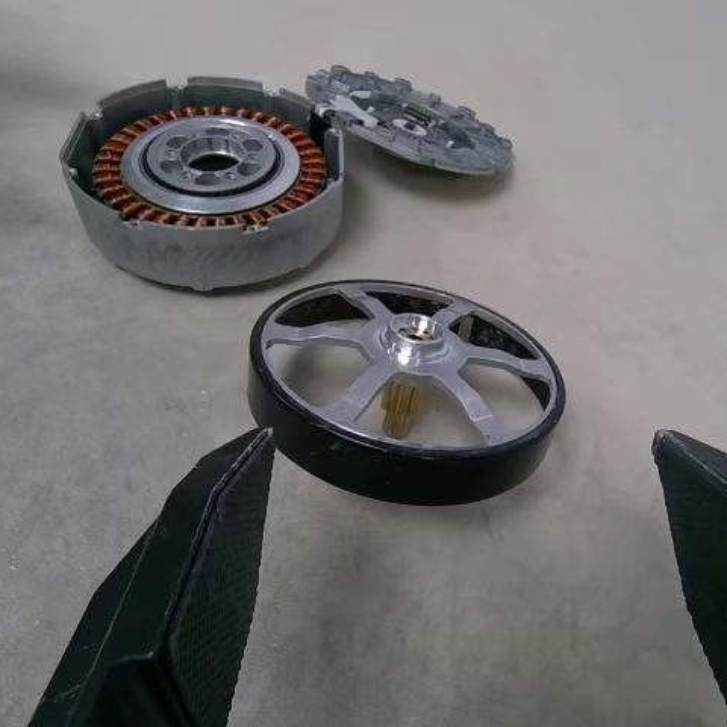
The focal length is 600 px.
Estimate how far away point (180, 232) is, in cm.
16.9
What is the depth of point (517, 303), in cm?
20.4
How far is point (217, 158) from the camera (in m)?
0.206
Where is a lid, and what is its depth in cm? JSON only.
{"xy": [409, 121], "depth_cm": 24.8}
